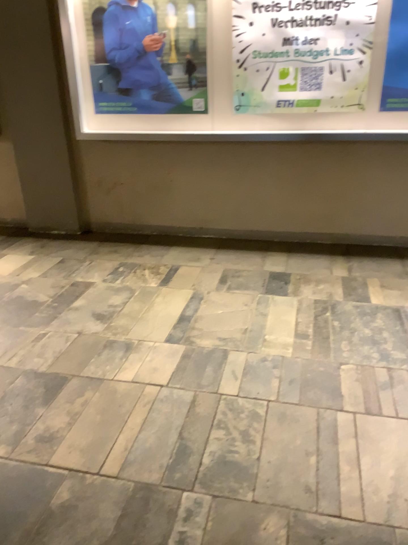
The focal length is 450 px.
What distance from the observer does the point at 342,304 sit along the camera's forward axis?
2.41m

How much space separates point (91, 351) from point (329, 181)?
6.55 feet

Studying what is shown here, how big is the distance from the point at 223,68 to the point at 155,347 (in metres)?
1.91

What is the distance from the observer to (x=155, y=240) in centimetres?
343

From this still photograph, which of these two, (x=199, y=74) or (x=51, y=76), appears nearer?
(x=199, y=74)

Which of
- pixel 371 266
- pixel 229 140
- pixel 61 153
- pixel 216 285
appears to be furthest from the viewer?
pixel 61 153

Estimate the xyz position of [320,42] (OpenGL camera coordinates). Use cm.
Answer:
(72, 137, -274)

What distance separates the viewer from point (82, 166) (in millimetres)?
3480

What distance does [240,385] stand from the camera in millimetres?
1808

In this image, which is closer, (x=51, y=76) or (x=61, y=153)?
(x=51, y=76)

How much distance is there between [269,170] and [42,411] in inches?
86.7

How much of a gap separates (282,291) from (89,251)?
149 centimetres

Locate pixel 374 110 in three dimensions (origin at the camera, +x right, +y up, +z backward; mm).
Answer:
(1075, 979, -2816)

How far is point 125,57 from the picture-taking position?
3.05m

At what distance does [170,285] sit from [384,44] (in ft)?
6.31

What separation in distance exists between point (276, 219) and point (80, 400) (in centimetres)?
205

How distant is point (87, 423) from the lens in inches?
64.1

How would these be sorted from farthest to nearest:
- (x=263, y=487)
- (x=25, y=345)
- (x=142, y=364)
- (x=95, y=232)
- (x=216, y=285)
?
(x=95, y=232) → (x=216, y=285) → (x=25, y=345) → (x=142, y=364) → (x=263, y=487)

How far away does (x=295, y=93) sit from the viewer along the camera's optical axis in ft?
9.48

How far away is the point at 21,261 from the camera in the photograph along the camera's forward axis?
3104 mm

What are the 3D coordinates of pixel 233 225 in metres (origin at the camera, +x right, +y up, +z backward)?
(0.23, 0.31, -3.39)

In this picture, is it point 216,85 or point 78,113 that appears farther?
point 78,113

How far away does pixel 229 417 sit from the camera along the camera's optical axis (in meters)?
1.64
